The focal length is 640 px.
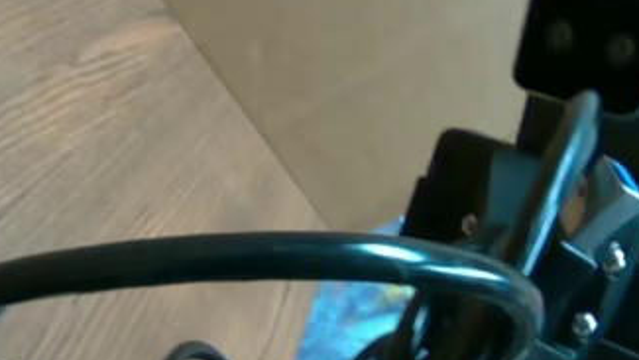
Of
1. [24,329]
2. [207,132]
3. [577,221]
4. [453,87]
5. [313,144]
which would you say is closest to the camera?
[577,221]

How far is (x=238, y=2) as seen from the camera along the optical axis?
0.881 m

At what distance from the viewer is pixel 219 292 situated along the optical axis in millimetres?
700

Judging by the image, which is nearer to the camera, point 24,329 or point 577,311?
point 577,311

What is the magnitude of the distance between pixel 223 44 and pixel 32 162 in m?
0.411

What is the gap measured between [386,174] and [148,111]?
0.373 m

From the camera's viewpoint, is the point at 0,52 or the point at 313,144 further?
the point at 313,144

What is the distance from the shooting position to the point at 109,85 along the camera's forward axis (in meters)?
0.703

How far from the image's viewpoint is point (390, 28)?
866mm

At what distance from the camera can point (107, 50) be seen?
0.731 meters

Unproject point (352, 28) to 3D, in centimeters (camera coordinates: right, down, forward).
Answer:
(4.2, -19.9, 87.3)

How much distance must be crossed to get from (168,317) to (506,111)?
537 millimetres

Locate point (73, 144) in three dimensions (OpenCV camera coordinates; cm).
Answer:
(-23.9, -3.4, 61.1)

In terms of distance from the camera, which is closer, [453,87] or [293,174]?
[453,87]

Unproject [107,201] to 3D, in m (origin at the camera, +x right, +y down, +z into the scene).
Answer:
(-0.208, 0.021, 0.614)

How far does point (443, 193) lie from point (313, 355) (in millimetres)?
991

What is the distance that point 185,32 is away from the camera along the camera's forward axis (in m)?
0.906

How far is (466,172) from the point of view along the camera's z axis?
0.226 metres

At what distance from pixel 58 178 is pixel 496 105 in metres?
0.581

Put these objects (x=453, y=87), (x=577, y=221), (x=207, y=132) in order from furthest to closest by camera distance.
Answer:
(x=453, y=87) > (x=207, y=132) > (x=577, y=221)

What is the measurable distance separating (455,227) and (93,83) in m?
0.546

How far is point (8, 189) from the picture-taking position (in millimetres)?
518

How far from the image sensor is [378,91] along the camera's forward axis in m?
0.906
